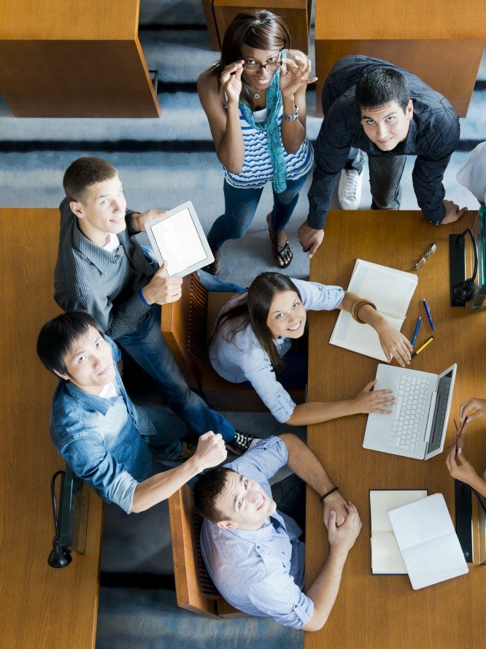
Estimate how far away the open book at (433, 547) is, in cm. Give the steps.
Edge pixels: (413, 501), (441, 582)
Actual size: about 28.0 cm
Apparent size = sqrt((441 - 413)^2 + (582 - 501)^2) = 86 px
Focal length: about 700 px
Distance = focal length * actual size / apparent size = 700 * 28.0 / 86 = 227.9 cm
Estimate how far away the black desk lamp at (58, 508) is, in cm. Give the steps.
Edge pixels: (60, 470), (59, 568)
Actual size: about 33.3 cm
Apparent size = sqrt((60 - 59)^2 + (568 - 470)^2) = 98 px
Distance = focal length * actual size / apparent size = 700 * 33.3 / 98 = 237.9 cm
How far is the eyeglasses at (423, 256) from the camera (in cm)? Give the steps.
Edge pixels: (437, 243), (412, 271)
Actual size: about 14.2 cm
Apparent size = sqrt((437 - 412)^2 + (271 - 243)^2) = 38 px
Distance = focal length * actual size / apparent size = 700 * 14.2 / 38 = 261.6 cm
